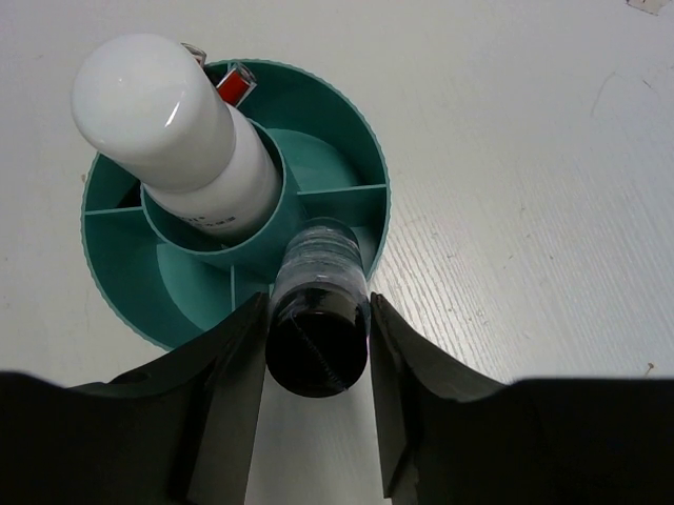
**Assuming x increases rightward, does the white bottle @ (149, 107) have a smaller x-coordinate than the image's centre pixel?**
yes

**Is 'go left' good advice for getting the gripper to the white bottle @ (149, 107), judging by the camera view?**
yes

